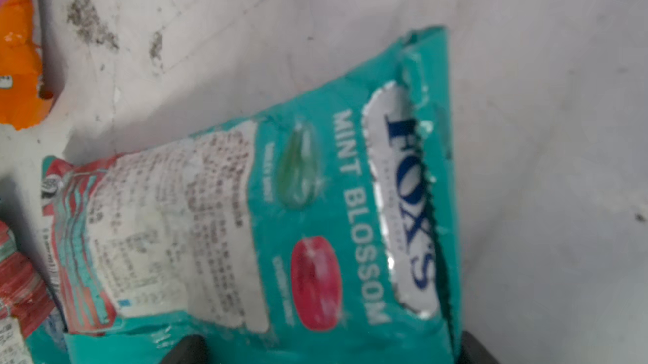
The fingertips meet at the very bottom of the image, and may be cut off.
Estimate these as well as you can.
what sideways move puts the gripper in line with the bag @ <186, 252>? It's 3.5 centimetres to the left.
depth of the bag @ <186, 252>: About 8.3 centimetres.
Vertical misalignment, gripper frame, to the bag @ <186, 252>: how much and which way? Go 3.2 centimetres up.
